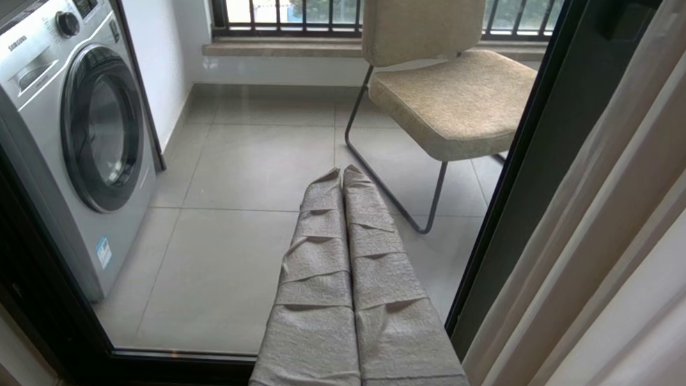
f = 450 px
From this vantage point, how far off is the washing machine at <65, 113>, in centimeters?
92.8
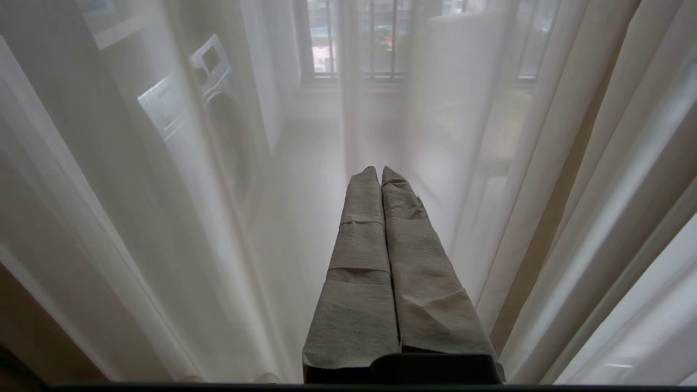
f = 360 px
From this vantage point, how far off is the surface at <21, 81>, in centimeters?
50.1
